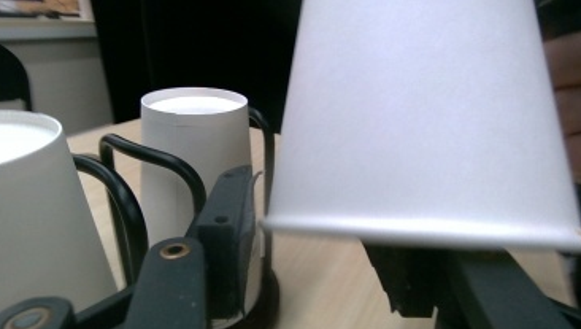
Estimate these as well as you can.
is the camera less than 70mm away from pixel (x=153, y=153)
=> no
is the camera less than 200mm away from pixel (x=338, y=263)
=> no
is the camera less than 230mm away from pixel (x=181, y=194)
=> yes
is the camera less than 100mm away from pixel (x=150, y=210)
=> no
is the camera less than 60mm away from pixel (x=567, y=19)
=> no
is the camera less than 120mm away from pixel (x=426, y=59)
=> yes
